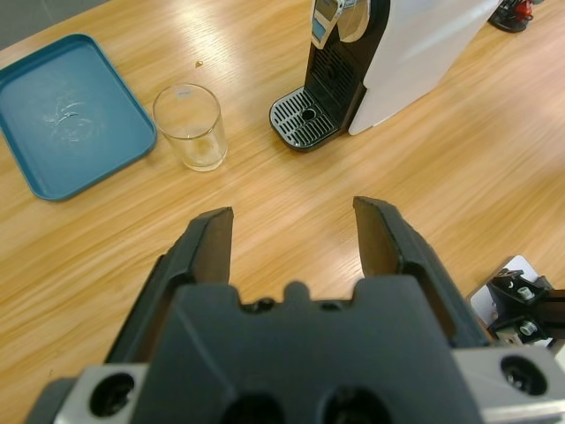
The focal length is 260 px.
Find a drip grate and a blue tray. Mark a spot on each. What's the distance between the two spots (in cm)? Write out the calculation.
Drip grate: at (305, 120), depth ≈ 36.3 cm
Blue tray: at (61, 114), depth ≈ 35.8 cm
Difference across the image ≈ 33.9 cm
Depth difference = 36.3 - 35.8 = 0.5 cm
Straight-line distance = √(difference across the image² + depth difference²) = √(33.9² + 0.5²) = 33.9 cm
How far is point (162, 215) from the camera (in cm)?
33.7
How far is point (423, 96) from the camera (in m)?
0.418
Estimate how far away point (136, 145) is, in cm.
35.5
